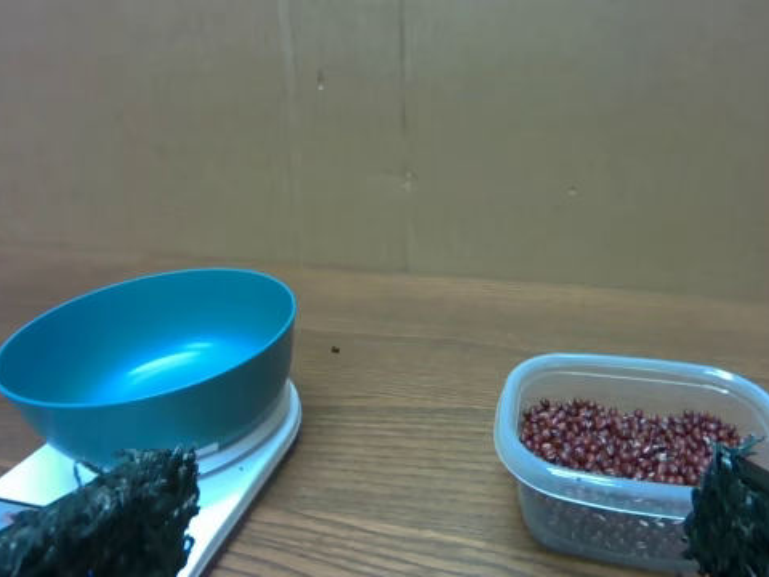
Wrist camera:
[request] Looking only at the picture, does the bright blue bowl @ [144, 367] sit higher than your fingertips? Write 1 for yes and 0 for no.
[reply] 1
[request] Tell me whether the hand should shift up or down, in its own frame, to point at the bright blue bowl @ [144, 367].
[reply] down
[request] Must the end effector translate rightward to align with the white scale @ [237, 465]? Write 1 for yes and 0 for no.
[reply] 0
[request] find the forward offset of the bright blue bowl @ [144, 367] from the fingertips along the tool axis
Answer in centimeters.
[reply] about 24.6cm
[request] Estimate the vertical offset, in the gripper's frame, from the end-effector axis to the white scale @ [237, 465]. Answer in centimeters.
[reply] down: 16.2cm
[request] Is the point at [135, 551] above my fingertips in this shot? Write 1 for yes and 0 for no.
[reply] 0
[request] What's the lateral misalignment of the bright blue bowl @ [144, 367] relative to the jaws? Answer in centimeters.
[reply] left: 22.7cm
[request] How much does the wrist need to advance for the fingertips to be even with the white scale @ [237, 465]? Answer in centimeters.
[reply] about 17.2cm
